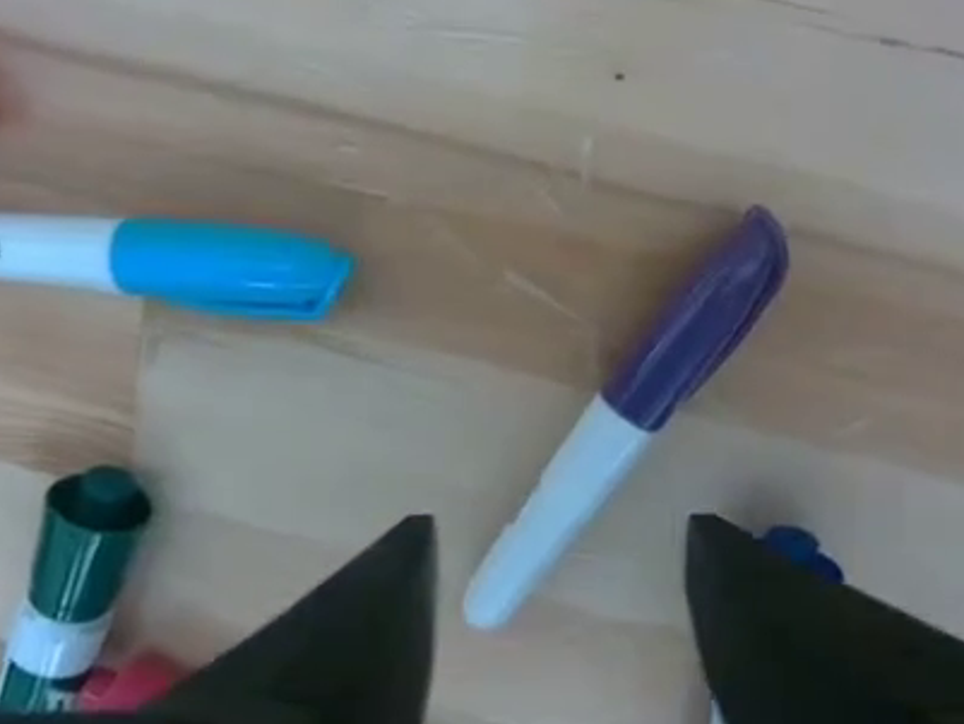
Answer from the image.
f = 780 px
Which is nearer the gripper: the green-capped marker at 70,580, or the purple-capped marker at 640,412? the purple-capped marker
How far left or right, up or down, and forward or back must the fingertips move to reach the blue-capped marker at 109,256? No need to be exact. left by 7 centimeters / up by 3 centimeters / forward by 3 centimeters
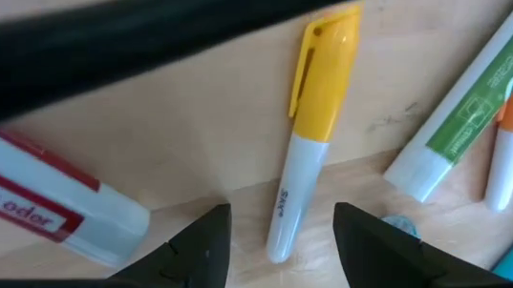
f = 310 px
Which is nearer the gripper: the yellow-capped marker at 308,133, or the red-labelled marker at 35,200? the yellow-capped marker
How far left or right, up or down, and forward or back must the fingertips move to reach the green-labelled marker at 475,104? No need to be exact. right by 6 centimeters / up by 4 centimeters / forward by 1 centimeter
